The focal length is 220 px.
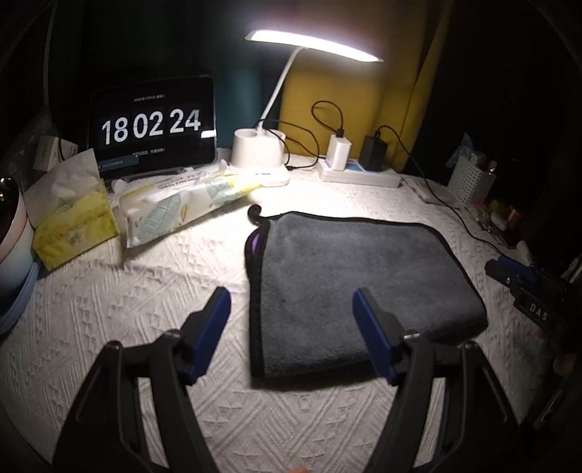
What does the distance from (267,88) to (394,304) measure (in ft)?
1.359

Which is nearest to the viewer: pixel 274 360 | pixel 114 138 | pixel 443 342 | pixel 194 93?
pixel 274 360

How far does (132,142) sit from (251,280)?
319 millimetres

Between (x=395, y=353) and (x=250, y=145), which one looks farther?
(x=250, y=145)

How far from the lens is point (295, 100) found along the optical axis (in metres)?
0.378

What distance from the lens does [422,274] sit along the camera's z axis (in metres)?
0.246

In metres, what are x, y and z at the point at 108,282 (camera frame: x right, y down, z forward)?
(-0.192, 0.050, 0.175)

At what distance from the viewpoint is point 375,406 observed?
13.7 cm

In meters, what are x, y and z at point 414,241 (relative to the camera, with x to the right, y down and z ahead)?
(0.186, 0.008, 0.296)

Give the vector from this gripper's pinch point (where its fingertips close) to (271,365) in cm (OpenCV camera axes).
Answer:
(-1.3, 6.2, 1.5)

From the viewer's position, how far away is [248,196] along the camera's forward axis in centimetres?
32.7

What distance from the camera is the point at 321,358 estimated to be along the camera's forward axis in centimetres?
15.2

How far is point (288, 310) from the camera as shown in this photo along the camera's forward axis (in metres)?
0.189

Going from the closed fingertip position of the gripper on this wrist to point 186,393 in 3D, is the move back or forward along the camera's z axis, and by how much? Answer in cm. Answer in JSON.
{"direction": "back", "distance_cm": 8.0}

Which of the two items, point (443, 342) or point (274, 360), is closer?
point (274, 360)

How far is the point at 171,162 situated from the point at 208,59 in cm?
20.7

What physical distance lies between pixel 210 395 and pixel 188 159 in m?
0.351

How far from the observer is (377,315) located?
0.289 ft

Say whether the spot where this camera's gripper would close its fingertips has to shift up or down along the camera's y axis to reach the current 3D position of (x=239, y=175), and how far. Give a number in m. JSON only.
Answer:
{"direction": "up", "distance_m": 0.114}

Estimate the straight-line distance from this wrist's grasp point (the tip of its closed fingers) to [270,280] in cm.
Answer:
7.7

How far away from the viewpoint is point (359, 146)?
440 millimetres

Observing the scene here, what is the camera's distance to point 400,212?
0.373 m

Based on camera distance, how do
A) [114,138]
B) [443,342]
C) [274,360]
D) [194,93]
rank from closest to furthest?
[274,360]
[443,342]
[114,138]
[194,93]

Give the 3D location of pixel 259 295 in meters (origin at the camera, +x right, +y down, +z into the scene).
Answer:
(-0.027, 0.054, 0.192)

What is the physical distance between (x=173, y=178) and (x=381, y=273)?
0.305 m

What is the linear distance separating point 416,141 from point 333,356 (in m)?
0.528

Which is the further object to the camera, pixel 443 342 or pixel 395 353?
pixel 443 342
